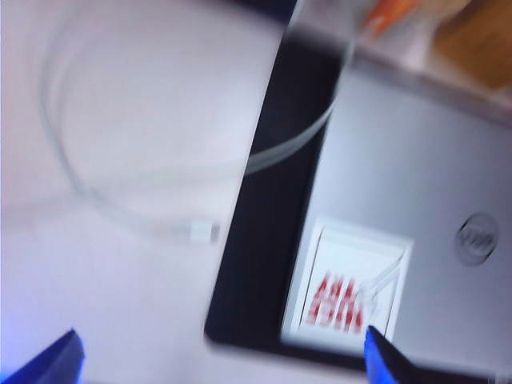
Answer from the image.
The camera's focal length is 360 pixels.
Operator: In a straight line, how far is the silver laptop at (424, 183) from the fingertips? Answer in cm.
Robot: 28.4
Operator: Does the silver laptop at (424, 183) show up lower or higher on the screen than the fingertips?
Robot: higher
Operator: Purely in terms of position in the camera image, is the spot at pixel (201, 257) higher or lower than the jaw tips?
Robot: higher
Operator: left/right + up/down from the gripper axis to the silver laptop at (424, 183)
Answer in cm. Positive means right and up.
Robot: (15.2, -8.4)
